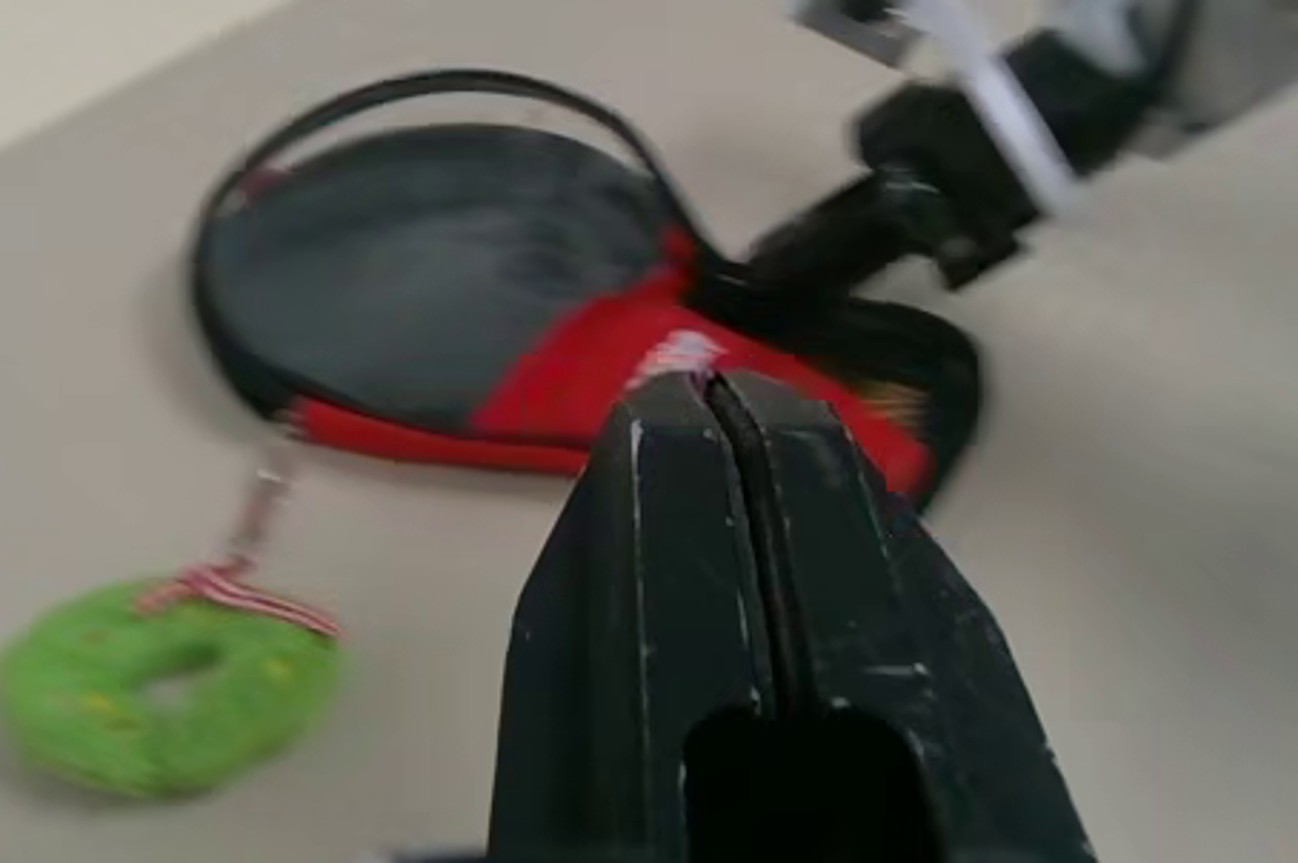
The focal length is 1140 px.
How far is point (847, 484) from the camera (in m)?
0.075
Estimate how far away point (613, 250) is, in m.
0.415
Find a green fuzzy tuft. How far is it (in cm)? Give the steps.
Pixel: (253, 678)
Opposite edges: (131, 792), (186, 602)
Apparent span = √((186 − 131)² + (792 − 602)²) = 198 px
Physical span ≈ 4.8 cm
Distance = focal length × physical span ÷ apparent span = 1140 × 4.8 ÷ 198 = 27.6 cm
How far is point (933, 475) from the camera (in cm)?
32.0
